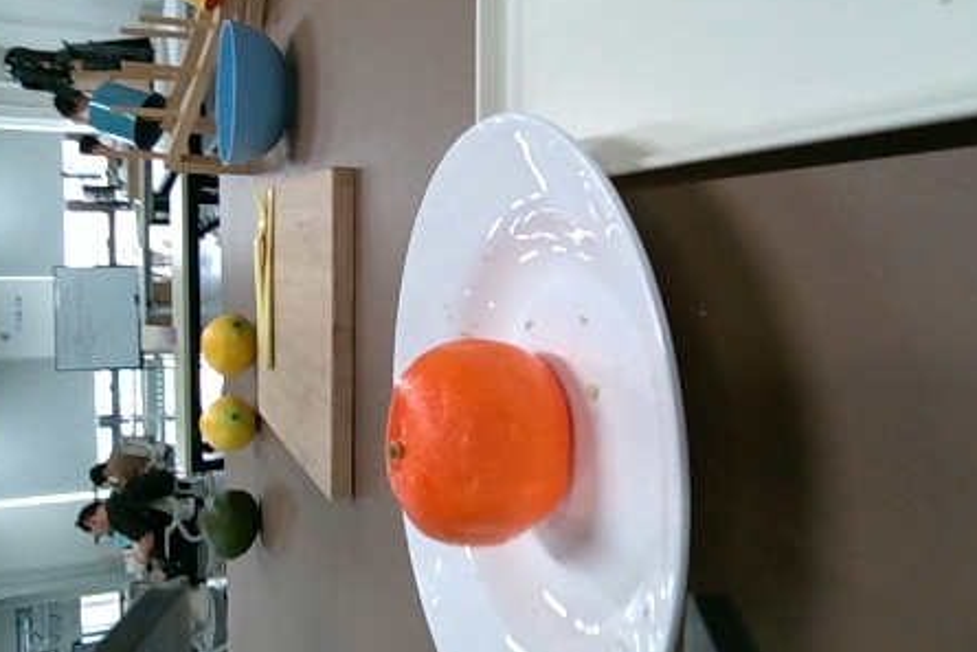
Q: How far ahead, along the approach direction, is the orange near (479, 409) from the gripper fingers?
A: 115 millimeters
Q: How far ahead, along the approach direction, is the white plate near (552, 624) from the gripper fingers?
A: 120 millimeters
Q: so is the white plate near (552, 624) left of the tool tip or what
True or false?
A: False
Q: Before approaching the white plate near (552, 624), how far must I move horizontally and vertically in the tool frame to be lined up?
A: Right: 29 millimeters and down: 65 millimeters
